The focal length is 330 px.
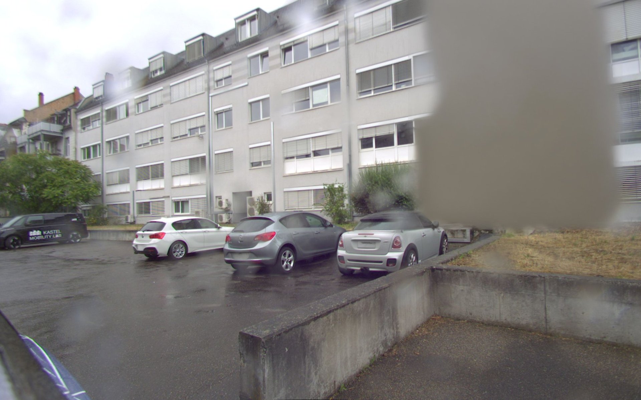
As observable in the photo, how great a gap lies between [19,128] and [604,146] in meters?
61.0

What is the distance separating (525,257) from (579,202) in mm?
11043

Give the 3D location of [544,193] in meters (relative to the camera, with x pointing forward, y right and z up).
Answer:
(13.74, 9.46, 0.23)

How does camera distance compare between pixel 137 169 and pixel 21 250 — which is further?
pixel 137 169

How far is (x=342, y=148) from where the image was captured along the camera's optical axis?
61.5 feet

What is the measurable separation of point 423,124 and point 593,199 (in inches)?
373

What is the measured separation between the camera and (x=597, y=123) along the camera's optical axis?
1288 cm

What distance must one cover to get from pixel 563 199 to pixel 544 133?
2740mm

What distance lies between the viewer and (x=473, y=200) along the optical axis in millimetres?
15186

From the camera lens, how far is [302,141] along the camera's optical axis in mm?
20350

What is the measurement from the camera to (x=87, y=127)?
116 feet

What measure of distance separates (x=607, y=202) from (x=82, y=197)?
37.2 meters

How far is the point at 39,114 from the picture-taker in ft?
146

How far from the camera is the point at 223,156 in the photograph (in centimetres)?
2402

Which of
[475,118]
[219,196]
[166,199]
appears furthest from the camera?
[166,199]

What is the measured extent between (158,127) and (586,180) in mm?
28845

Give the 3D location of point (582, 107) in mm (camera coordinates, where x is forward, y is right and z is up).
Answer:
(13108, 10517, 3483)

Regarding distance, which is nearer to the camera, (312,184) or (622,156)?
(622,156)

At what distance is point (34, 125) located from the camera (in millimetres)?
38461

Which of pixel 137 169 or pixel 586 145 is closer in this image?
pixel 586 145

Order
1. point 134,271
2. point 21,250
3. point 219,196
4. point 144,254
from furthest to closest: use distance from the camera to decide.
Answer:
point 134,271
point 219,196
point 21,250
point 144,254

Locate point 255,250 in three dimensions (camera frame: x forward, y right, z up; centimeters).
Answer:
(768, -137, -115)

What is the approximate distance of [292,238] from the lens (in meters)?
8.22
